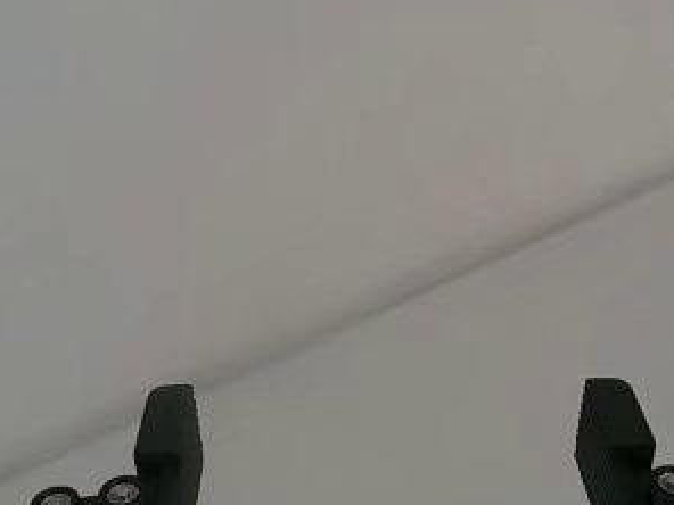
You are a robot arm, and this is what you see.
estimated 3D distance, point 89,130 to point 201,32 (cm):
7
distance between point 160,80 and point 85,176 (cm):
6
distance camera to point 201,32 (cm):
44
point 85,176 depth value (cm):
43
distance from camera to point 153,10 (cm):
43
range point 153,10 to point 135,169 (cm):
8
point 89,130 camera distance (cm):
43
